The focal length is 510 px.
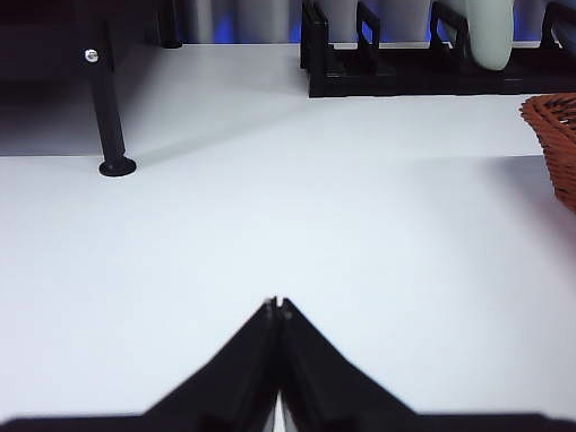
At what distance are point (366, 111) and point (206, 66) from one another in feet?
0.763

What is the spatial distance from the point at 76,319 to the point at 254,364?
210 millimetres

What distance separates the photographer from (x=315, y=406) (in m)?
0.080

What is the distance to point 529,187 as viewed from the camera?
40.5 cm

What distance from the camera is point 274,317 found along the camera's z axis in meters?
0.116

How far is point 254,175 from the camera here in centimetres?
41.0

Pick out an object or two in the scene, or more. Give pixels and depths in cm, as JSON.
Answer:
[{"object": "shelf leg", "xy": [112, 110], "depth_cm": 37.5}]

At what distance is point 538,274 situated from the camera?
316 mm

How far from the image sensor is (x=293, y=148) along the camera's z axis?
1.489 ft

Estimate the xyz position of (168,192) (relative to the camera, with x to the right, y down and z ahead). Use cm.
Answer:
(-9.0, -1.7, 38.4)

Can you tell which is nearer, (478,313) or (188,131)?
(478,313)

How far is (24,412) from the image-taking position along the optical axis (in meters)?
0.226

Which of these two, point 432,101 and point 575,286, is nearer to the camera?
point 575,286

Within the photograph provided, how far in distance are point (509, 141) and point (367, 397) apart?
17.55 inches

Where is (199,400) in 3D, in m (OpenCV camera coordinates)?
(-0.014, 0.029, 0.081)

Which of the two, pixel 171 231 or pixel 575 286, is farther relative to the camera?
pixel 171 231

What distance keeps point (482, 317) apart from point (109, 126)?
284 millimetres

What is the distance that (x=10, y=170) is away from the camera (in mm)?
406
